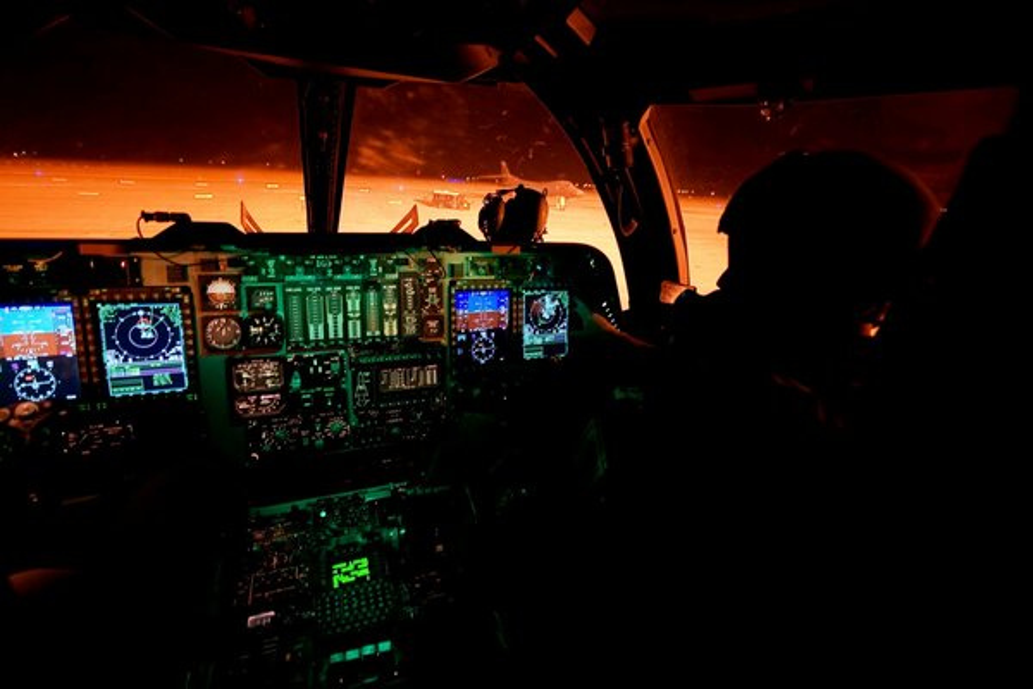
To pick up the pilot's helmet near (825, 229), how wide is it across?
Answer: 27.7 centimetres
From the camera's point of view, is the navigation display near (142, 347) or the pilot near (775, 434) farther away?
Answer: The navigation display
